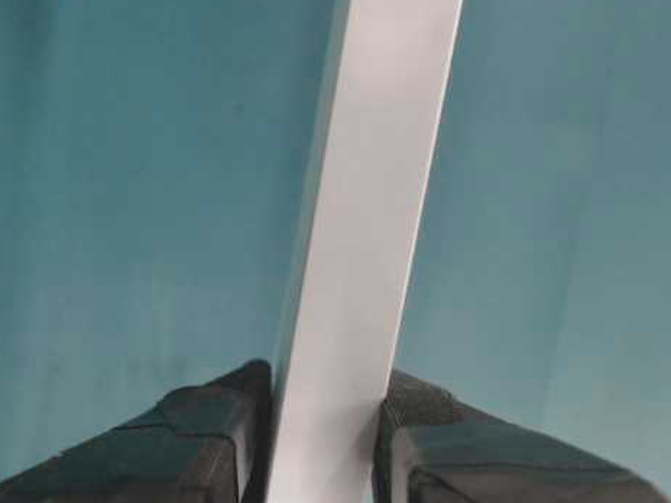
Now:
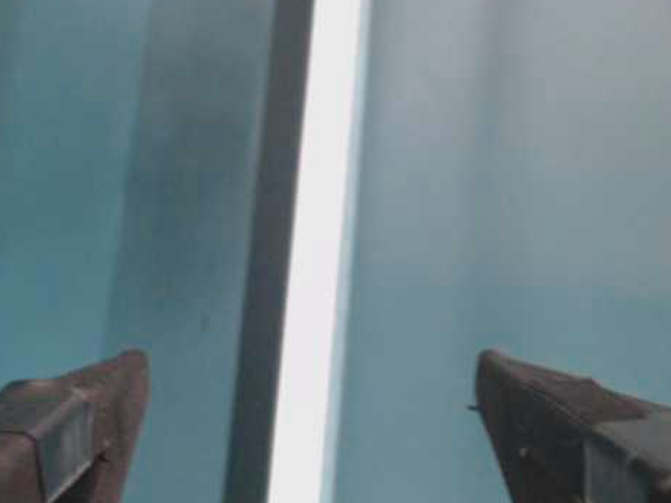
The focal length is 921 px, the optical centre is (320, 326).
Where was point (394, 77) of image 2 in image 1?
out of view
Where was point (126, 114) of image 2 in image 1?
out of view
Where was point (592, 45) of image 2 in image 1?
out of view
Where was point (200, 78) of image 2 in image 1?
out of view
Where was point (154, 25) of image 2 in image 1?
out of view
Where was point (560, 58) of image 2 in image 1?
out of view
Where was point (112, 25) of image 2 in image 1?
out of view
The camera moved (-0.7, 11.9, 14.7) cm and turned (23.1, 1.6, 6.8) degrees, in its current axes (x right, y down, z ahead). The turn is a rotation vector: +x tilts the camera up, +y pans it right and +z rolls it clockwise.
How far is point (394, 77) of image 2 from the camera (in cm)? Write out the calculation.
Match in image 1: out of view, so can't triangulate
Estimated depth: about 38.7 cm
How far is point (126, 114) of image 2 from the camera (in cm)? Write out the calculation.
Match in image 1: out of view, so can't triangulate
Estimated depth: about 37.3 cm
